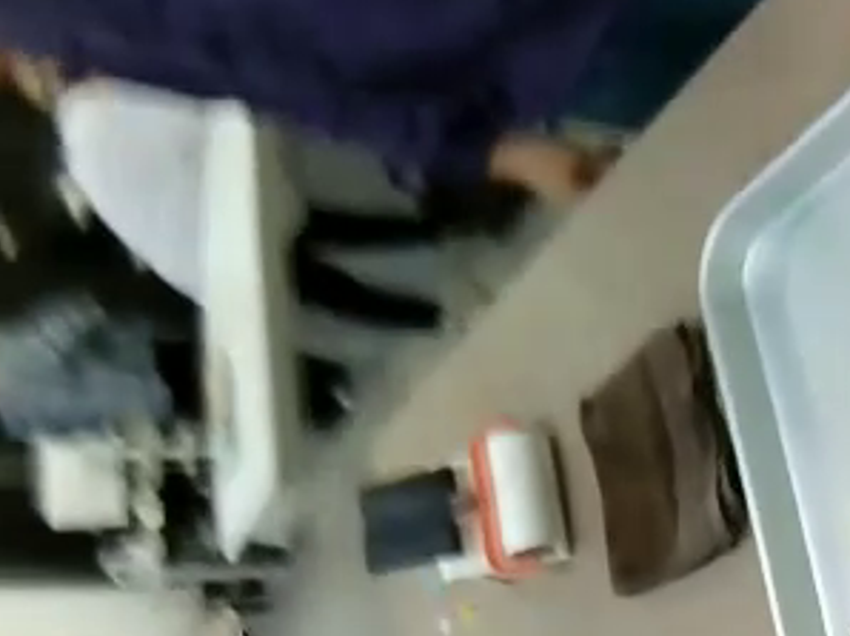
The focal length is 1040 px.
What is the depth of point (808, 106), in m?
0.62
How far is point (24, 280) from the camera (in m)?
5.92
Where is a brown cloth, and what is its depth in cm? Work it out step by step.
Position in the image: (674, 506)
Edge pixels: (634, 358), (686, 574)
Size in pixels = √((686 - 634)² + (574 - 358)²) = 222 px
Real size ≈ 16.6 cm
Depth = focal length · real size / size in pixels = 1040 · 16.6 / 222 = 77.8 cm
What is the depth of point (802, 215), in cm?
62.0
